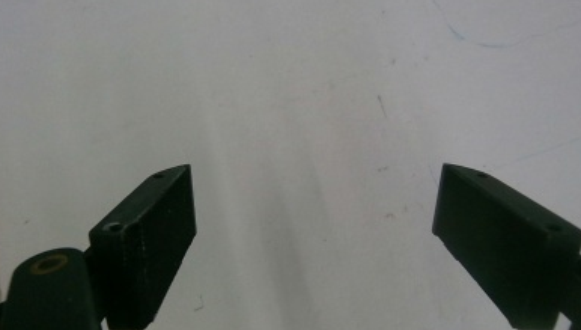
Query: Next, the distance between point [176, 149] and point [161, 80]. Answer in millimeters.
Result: They're about 46 millimeters apart.
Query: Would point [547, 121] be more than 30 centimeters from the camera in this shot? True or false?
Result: false
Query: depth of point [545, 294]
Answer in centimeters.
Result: Approximately 7.0 centimeters.
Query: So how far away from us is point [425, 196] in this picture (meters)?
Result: It's 0.193 meters away.
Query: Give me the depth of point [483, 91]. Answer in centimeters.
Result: Looks like 20.8 centimeters.
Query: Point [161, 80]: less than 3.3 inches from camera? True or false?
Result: false
